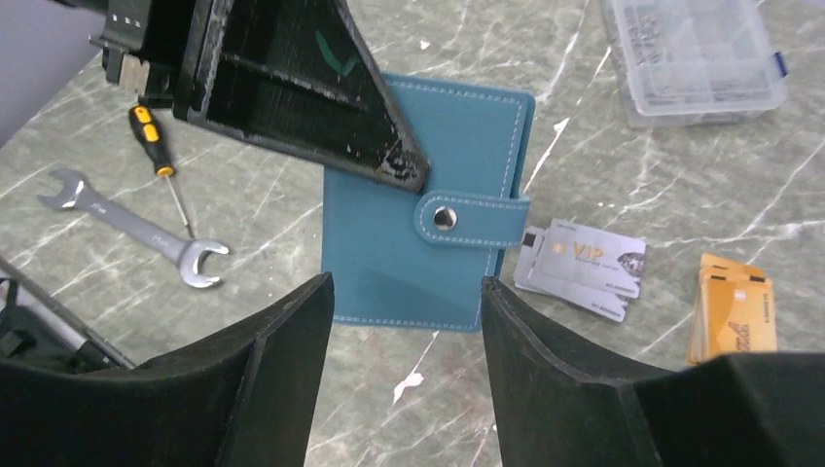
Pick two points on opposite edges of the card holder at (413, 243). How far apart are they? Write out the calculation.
Real size: about 10.3 cm
Edge pixels: (418, 327), (434, 79)
Size in the image = sqrt((434 - 418)^2 + (327 - 79)^2) = 249 px
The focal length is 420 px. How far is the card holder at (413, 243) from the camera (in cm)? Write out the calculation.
Depth = focal length * real size / size in the image = 420 * 10.3 / 249 = 17.4 cm
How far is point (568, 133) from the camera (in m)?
0.434
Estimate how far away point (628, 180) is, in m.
0.415
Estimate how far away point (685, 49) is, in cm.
40.8
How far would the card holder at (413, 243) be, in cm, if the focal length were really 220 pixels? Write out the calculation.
Depth = focal length * real size / size in the image = 220 * 10.3 / 249 = 9.1 cm
